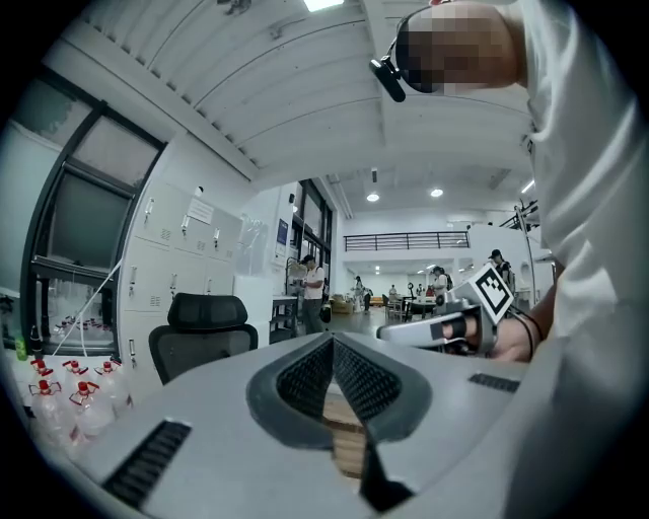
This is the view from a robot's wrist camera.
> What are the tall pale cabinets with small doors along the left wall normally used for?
Storing belongings
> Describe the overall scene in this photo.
This is a wide, fisheye view of a bright indoor workspace with a high white ceiling, pale lockers and large dark-framed windows. A person in a white shirt leans in on the right, wearing a head-mounted device and holding a device with a black-and-white square marker. Other people are standing further back in the room.
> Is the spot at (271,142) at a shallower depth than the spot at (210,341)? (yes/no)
No.
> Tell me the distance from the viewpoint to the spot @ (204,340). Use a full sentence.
In this image, the depth of the spot @ (204,340) is roughly 0.55 metres.
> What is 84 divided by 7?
It is 12.
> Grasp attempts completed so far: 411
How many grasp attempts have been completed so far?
So far, 411 grasp attempts have been completed.
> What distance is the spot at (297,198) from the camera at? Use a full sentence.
The camera is separated from the spot at (297,198) by 4.19 metres.
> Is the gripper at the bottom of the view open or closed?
The gripper looks partly open, with a gap between its dark textured fingers.
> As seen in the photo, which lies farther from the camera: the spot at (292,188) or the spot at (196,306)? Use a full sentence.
Ranking the spot at (292,188) and the spot at (196,306) by depth, the farther comes out as the spot at (292,188).
